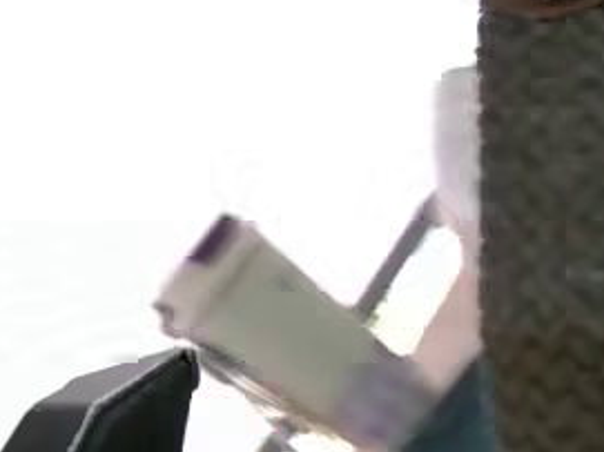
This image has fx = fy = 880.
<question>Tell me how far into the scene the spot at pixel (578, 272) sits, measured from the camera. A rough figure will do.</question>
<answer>The camera sees the spot at pixel (578, 272) at a depth of 11cm.</answer>
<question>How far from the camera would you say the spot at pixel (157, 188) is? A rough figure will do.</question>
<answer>From where the picture was taken, the spot at pixel (157, 188) is about 85cm away.</answer>
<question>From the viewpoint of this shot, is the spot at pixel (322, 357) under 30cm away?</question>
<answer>No</answer>
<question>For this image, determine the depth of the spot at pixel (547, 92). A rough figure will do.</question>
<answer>Measured from the camera, the spot at pixel (547, 92) is 11cm away.</answer>
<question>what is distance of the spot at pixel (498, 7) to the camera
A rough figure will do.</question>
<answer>The distance from the camera to the spot at pixel (498, 7) is 12cm.</answer>
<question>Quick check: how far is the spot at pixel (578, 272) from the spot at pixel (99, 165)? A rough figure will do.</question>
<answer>Straight-line distance, the spot at pixel (578, 272) to the spot at pixel (99, 165): 77cm.</answer>
